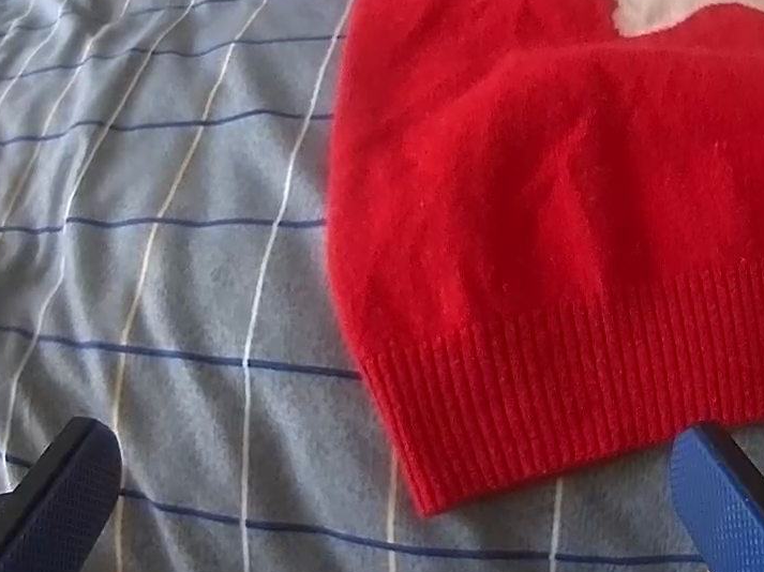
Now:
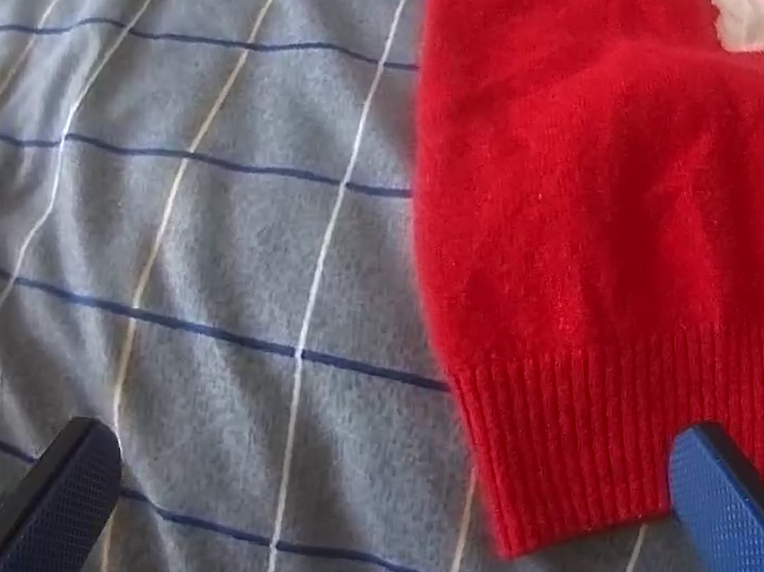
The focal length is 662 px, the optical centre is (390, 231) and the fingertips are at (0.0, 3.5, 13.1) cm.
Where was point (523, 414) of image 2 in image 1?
[422, 390]
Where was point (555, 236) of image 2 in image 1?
[435, 237]
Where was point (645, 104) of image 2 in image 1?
[520, 107]
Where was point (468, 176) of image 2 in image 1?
[366, 199]
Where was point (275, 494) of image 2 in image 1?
[239, 480]
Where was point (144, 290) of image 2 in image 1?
[129, 330]
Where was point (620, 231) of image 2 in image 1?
[496, 223]
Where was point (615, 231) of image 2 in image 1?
[490, 224]
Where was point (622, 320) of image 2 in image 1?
[502, 299]
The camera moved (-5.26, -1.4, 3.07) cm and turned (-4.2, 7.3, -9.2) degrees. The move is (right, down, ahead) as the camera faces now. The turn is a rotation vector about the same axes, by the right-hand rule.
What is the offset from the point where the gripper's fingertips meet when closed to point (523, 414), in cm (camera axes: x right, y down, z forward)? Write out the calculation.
Same point in image 1: (422, 390)
Lens distortion: small
Without the rotation = (422, 390) rotated by (4.2, -7.3, 9.2) degrees = (316, 336)
Parallax in x = 316 - 523 = -207 px
Pixels from centre = 316 - 390 = -74 px
Depth = (focal length × move right - pixels from centre × move ahead) / parallax = (662 × (-5.26) - (-74) × 3.07) / (-207) = (-3482.12 - (-227.18)) / (-207) = -3254.94 / (-207) = 15.7 cm
Right of the camera ≈ 3.3 cm
Down from the camera ≈ 4.5 cm
From the fingertips = (right, down, depth) - fingertips = (3.3, 4.5, 15.7) - (0.0, 3.5, 13.1) = (3.3, 1.0, 2.6) cm
Is that point where the fingertips would close? no
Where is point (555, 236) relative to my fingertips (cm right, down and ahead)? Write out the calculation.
Same point in image 1: (435, 237)
Lens distortion: small
Without the rotation = (435, 237) rotated by (4.2, -7.3, 9.2) degrees = (353, 189)
Parallax in x = 353 - 555 = -202 px
Pixels from centre = 353 - 390 = -37 px
Depth = (focal length × move right - pixels from centre × move ahead) / parallax = (662 × (-5.26) - (-37) × 3.07) / (-202) = (-3482.12 - (-113.59)) / (-202) = -3368.53 / (-202) = 16.7 cm
Right of the camera = (x - centre x) × depth / focal length = (555 - 390) × 16.7 / 662 = 4.2 cm
Down from the camera = (y - centre y) × depth / focal length = (236 - 231) × 16.7 / 662 = 0.1 cm
From the fingertips = (right, down, depth) - fingertips = (4.2, 0.1, 16.7) - (0.0, 3.5, 13.1) = (4.2, -3.4, 3.6) cm
Is that point where the fingertips would close? no
